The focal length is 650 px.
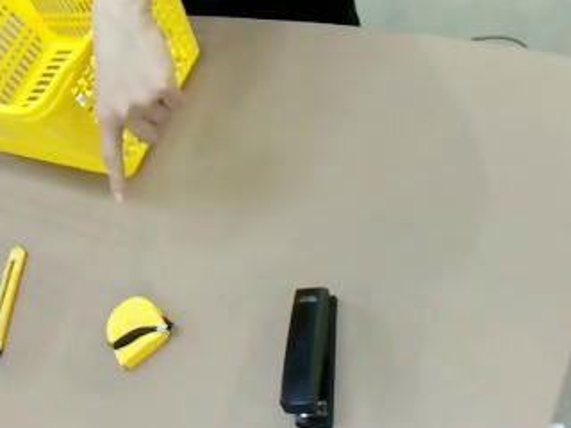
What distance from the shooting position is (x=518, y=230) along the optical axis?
548 mm

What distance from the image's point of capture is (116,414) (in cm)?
60.0

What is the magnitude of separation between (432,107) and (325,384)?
11.77 inches

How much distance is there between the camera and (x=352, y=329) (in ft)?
1.835

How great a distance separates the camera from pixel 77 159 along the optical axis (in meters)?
0.701

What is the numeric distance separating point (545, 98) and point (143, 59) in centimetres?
38.1

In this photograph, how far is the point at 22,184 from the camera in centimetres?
79.8

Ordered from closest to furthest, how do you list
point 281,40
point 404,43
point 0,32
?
point 404,43
point 281,40
point 0,32

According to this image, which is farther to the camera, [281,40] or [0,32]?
[0,32]

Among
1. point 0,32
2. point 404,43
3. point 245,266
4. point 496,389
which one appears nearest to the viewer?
point 496,389

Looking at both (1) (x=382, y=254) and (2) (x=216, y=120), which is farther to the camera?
(2) (x=216, y=120)

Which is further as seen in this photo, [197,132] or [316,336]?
[197,132]

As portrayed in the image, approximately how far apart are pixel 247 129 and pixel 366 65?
14.7 cm

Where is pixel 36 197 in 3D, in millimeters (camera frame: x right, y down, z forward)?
(-313, -25, 778)

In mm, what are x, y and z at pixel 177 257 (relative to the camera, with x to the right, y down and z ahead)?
(-111, 44, 658)

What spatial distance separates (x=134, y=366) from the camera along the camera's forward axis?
617mm

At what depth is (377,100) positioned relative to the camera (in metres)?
0.663

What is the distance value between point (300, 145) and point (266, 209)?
78 millimetres

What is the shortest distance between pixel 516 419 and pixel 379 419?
11.4 centimetres

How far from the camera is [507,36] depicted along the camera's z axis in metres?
1.776

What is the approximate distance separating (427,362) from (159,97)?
324 mm

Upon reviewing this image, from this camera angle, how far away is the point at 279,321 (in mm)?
587

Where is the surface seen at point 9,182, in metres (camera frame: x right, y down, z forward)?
(-0.366, -0.046, 0.811)
